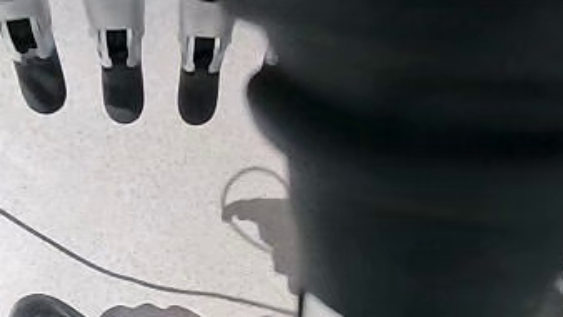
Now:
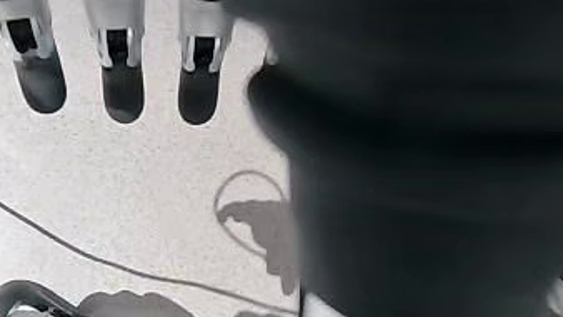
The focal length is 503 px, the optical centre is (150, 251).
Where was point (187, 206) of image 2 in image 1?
[203, 220]
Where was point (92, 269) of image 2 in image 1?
[107, 282]
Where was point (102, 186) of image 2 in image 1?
[118, 201]
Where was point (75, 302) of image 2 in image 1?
out of view
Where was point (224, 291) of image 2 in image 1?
[240, 306]
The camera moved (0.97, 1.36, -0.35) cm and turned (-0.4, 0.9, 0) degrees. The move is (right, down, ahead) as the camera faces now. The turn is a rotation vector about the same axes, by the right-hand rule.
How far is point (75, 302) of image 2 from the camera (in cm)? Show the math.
Same point in image 1: out of view, so can't triangulate
Estimated depth: about 55.9 cm
